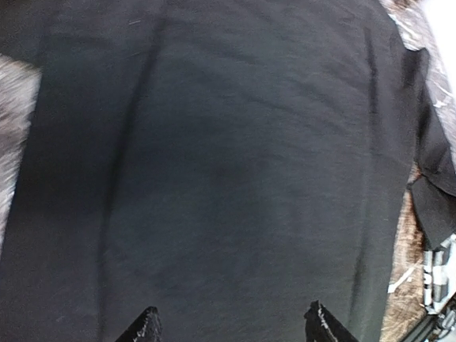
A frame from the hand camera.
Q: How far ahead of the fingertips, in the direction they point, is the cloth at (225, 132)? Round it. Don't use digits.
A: Sixteen centimetres.
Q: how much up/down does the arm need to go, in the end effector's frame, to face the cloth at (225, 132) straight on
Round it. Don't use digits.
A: Up three centimetres.
